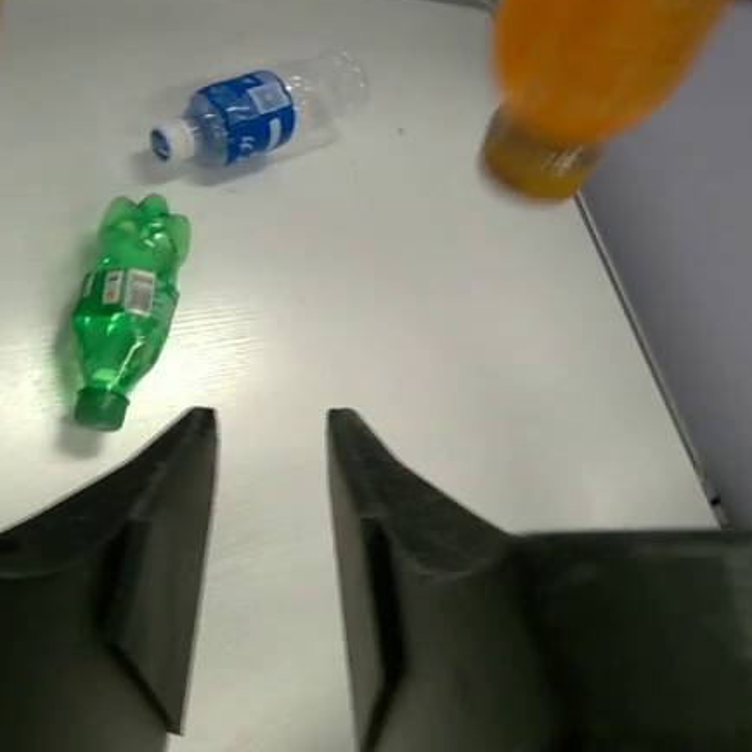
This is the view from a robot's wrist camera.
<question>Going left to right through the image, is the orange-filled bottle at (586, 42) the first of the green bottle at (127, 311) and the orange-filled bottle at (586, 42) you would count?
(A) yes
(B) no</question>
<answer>B</answer>
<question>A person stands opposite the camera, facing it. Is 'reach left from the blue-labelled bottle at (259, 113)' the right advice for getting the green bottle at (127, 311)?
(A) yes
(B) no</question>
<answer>B</answer>
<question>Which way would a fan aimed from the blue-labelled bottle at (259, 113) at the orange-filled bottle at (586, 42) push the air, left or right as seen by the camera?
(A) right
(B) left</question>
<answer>A</answer>
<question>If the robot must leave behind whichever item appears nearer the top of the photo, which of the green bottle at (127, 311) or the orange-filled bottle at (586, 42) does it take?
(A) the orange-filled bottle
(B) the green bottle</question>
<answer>B</answer>
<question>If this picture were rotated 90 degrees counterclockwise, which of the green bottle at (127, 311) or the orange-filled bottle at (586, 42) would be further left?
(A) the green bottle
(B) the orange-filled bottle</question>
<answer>B</answer>
